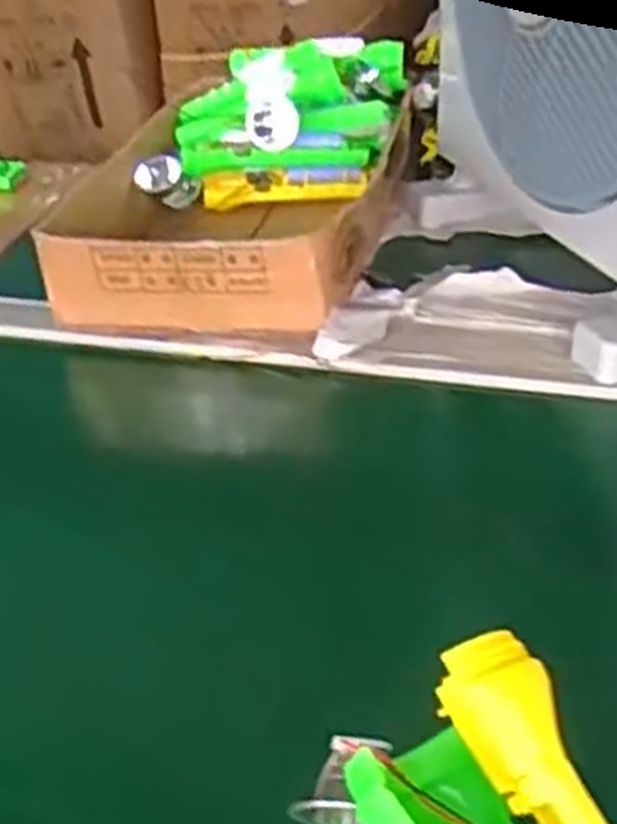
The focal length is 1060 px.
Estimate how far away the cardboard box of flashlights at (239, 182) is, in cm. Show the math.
Edges: (40, 225), (390, 222)
Real size ≈ 29.1 cm
Size in pixels = √((390 − 40)² + (225 − 222)²) = 350 px
Distance from the camera = focal length × real size / size in pixels = 1060 × 29.1 / 350 = 88.1 cm
